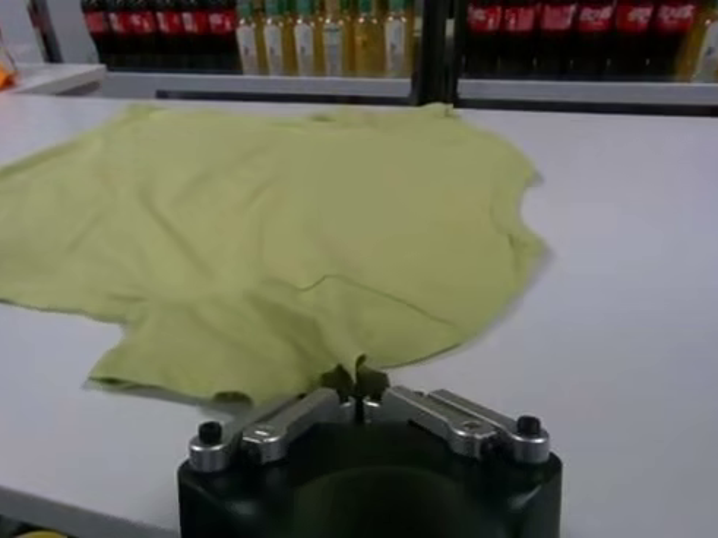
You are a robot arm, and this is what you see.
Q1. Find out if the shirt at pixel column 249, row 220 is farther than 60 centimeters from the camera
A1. no

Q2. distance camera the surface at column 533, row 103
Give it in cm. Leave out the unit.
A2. 120.3

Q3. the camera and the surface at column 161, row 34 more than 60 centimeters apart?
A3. yes

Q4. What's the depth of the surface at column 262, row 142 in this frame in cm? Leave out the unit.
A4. 53.3

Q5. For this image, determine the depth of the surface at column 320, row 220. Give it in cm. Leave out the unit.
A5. 38.3

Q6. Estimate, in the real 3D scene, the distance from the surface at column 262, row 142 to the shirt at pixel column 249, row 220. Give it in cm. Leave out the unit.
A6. 18.0

